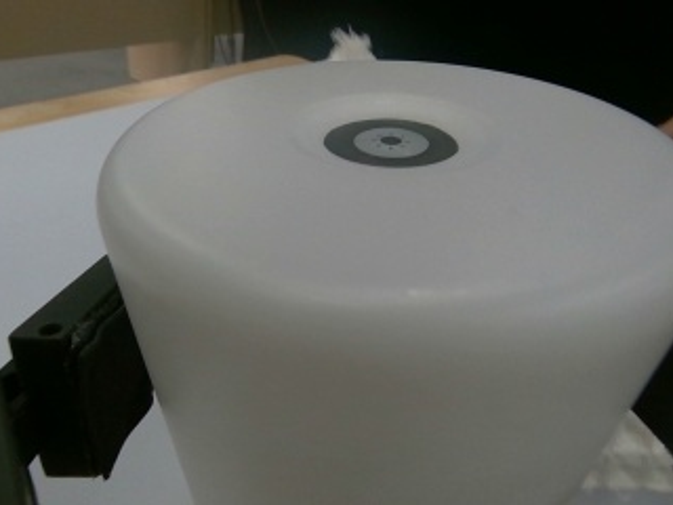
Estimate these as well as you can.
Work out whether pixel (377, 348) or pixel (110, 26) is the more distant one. pixel (110, 26)
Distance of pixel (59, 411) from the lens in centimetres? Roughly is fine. around 7 cm
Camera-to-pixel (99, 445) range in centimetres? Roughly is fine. around 7 cm
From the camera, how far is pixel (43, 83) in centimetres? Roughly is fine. around 171 cm
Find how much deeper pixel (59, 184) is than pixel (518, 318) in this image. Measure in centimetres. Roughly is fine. around 25 cm
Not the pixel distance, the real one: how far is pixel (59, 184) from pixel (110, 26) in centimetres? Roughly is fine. around 150 cm
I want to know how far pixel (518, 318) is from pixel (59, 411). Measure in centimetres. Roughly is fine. around 7 cm
